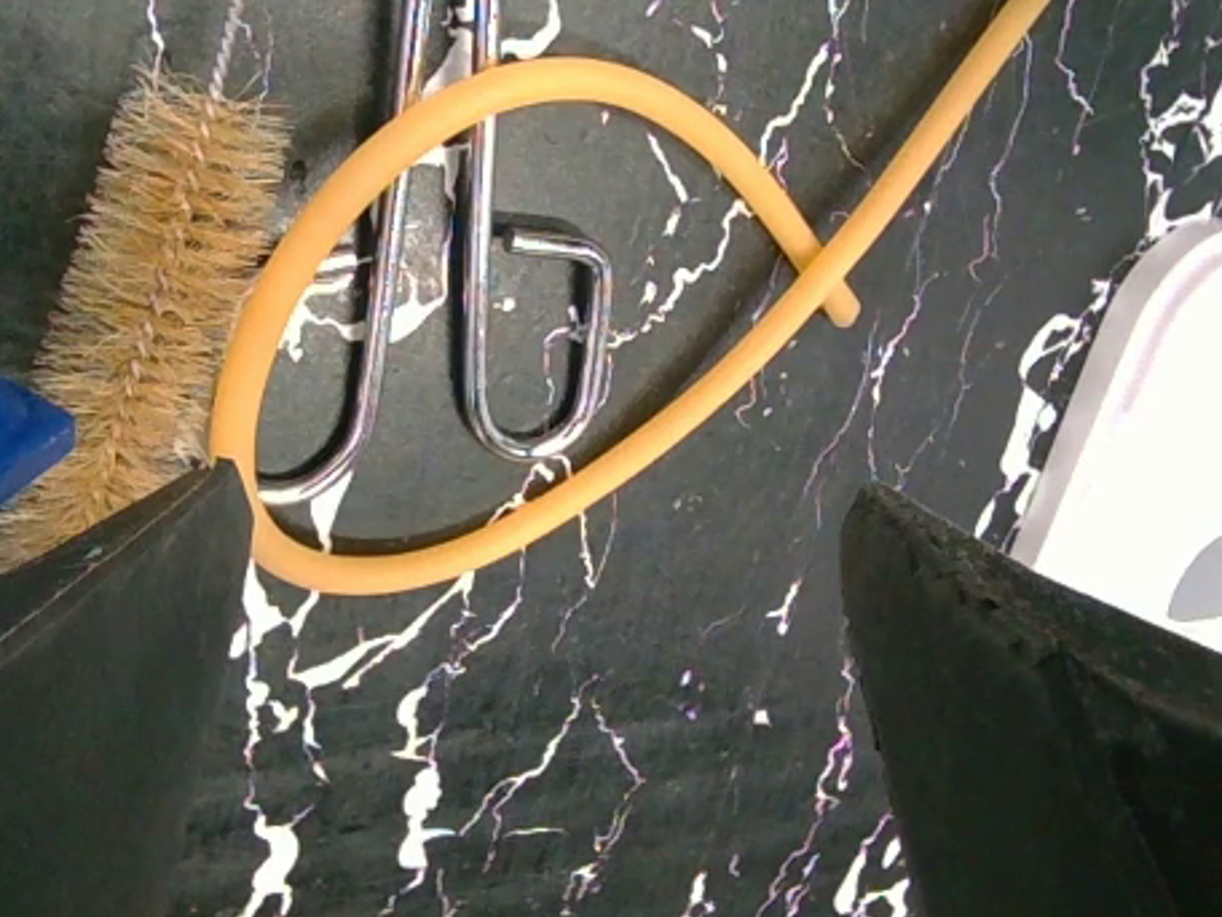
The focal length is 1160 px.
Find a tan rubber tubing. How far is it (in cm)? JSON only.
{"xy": [545, 81], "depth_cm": 19.2}
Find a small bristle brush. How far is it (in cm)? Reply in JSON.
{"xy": [175, 234], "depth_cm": 16.9}
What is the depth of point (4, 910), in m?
0.09
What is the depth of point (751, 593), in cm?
28.7
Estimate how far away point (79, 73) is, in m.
0.17
